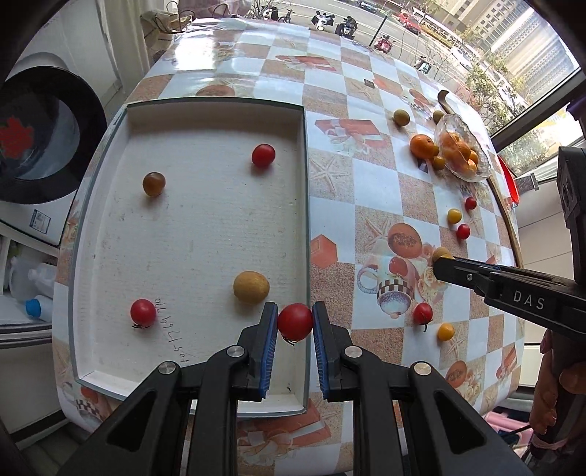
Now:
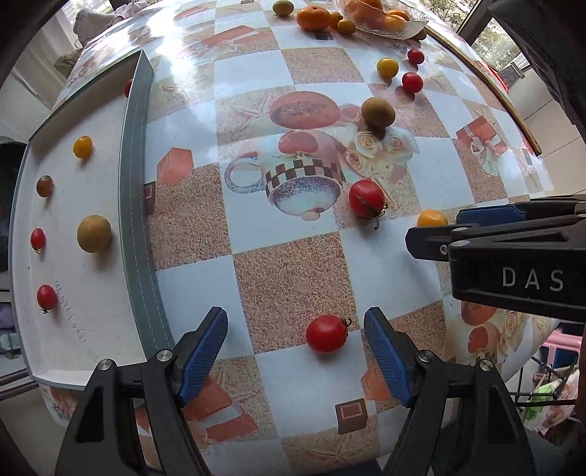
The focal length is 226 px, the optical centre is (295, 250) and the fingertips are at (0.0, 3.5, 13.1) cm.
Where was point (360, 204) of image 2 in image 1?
[422, 317]
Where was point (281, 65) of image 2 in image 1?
[397, 191]
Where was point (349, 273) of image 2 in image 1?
[402, 351]
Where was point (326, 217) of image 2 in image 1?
[401, 318]
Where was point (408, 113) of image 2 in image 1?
[454, 254]
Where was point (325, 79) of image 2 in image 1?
[419, 216]
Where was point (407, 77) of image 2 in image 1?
[462, 228]
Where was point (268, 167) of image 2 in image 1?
[381, 280]
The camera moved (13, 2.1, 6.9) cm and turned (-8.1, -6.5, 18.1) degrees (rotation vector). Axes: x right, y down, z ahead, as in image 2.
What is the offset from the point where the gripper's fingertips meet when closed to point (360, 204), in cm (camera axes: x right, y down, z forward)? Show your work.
Same point in image 1: (422, 317)
Lens distortion: too large to triangulate
Depth ~ 12.1 cm
Right of the camera ~ 3.7 cm
Down from the camera ~ -2.6 cm
From the fingertips = (right, down, depth) - fingertips = (3.7, -2.6, 12.1) - (0.0, 3.5, 13.1) = (3.7, -6.1, -1.0) cm
Between the fingers? no
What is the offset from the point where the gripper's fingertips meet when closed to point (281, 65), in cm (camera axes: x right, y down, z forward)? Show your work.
Same point in image 1: (397, 191)
Lens distortion: too large to triangulate
Depth ~ 15.3 cm
Right of the camera ~ -1.3 cm
Down from the camera ~ -16.6 cm
From the fingertips = (right, down, depth) - fingertips = (-1.3, -16.6, 15.3) - (0.0, 3.5, 13.1) = (-1.3, -20.1, 2.2) cm
Between the fingers? no
